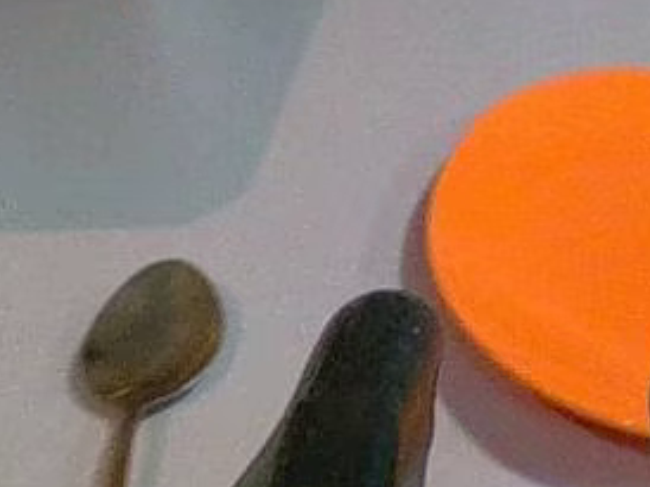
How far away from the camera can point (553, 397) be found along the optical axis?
24.0cm

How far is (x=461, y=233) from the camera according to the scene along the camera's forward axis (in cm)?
31.5

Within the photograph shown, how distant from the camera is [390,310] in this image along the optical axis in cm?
9.5

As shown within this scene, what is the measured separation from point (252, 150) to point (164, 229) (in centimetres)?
6.5

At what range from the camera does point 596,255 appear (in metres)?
0.31

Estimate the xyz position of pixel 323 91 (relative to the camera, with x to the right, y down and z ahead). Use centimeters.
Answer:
(0.1, -7.0, 45.9)

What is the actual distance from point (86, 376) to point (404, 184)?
0.14m

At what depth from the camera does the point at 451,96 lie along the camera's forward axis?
1.438 ft

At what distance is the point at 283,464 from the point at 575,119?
328mm

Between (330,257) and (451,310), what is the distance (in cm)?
6.4

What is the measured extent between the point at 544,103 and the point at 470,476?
196 millimetres

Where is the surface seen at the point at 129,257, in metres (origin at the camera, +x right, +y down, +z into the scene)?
(-0.066, 0.006, 0.349)

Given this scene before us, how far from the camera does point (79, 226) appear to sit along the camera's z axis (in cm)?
37.6

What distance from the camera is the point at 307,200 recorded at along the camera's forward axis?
1.213 feet

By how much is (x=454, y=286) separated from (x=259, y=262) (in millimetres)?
76

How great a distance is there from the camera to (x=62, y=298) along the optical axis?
13.12 inches

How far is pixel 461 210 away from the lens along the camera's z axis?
0.33 meters

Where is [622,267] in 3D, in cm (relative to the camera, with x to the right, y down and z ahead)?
(9.5, 0.8, 30.0)
